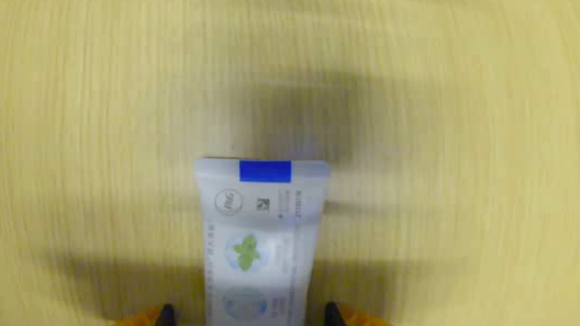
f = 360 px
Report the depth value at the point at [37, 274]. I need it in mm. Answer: 127 mm.
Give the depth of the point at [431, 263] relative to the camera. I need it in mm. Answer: 144 mm.
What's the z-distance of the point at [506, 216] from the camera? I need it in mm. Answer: 148 mm.
